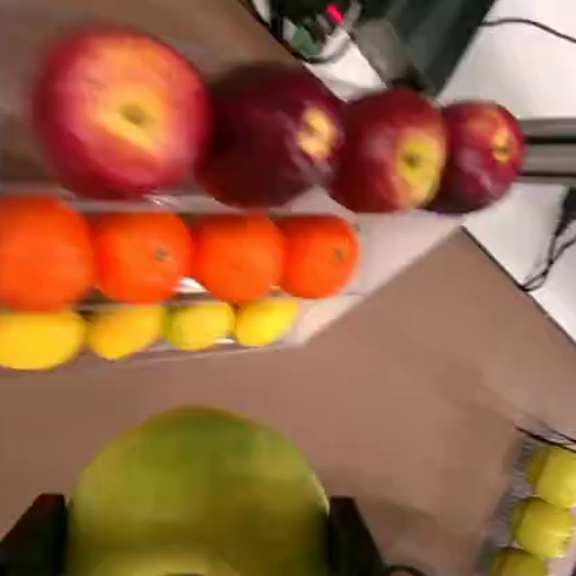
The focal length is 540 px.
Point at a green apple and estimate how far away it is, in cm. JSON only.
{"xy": [560, 474], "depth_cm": 95.7}
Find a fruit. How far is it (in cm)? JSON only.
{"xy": [195, 539], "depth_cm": 12.6}
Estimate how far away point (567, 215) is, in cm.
89.2
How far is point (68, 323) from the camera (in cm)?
43.8
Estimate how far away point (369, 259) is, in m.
0.476
